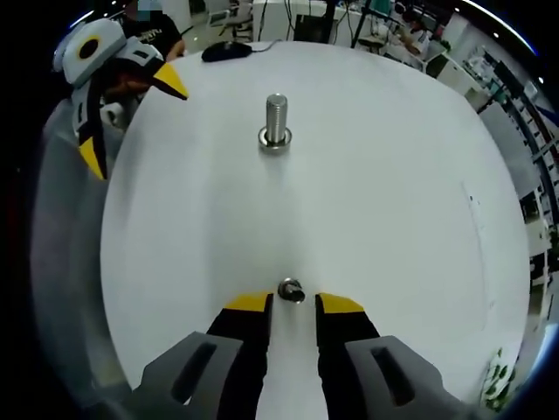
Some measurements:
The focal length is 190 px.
What depth would a depth sensor at the camera report for the spot at (162,187) (centimetres)?
approximately 17.7 cm
Estimate how far from the lens the spot at (197,242) is. [centimetres]
approximately 16.2 cm
How far is the spot at (178,204) from me, looking through this camera (centimetres)?
approximately 17.3 cm
how far the spot at (427,130) from the spot at (325,226)
[centimetres]
approximately 29.7 cm
Estimate depth: the spot at (427,130). [centimetres]
approximately 25.2 cm
What's the camera depth reading for the spot at (325,226) (centimetres)?
approximately 17.7 cm
Which one is more in the foreground, the spot at (259,60) or the spot at (189,303)?
the spot at (189,303)
